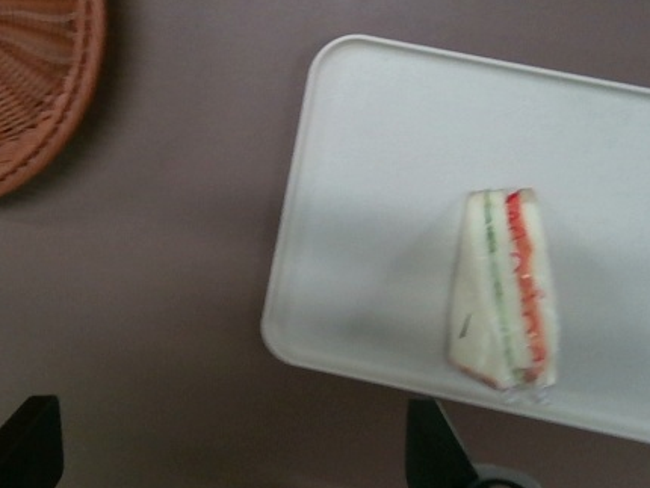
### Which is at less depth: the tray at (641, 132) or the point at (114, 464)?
It looks like the tray at (641, 132) is nearer.

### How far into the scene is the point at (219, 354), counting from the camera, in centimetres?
Roughly 50.3 centimetres.

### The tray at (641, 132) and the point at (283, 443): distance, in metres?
Close to 0.380 metres.

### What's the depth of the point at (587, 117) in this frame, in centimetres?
43.2 centimetres from the camera.

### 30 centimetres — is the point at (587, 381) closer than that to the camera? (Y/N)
N.

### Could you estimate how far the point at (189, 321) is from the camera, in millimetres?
Roughly 496 millimetres from the viewpoint.

